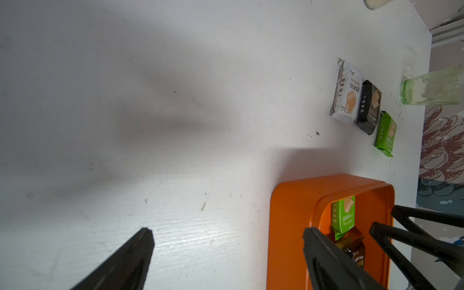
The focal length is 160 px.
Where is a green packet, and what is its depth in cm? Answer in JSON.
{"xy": [387, 127], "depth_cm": 32.3}
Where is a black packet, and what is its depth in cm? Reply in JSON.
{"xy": [366, 122], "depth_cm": 27.9}
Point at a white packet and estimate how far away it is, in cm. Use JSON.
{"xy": [350, 77], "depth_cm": 24.8}
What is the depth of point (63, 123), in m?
0.11
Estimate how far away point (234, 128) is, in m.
0.17
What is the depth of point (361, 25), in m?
0.28
